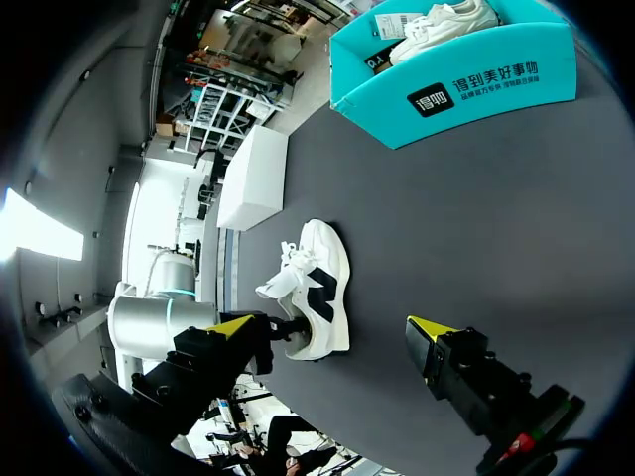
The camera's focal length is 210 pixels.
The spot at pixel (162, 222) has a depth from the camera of 322.3 centimeters.
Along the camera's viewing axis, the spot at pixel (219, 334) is 7.5 centimeters out.
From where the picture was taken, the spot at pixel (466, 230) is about 25.0 centimeters away.
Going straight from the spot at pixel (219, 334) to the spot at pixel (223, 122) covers 477.8 centimeters.
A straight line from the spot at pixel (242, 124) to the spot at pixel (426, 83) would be 456.8 centimeters long.
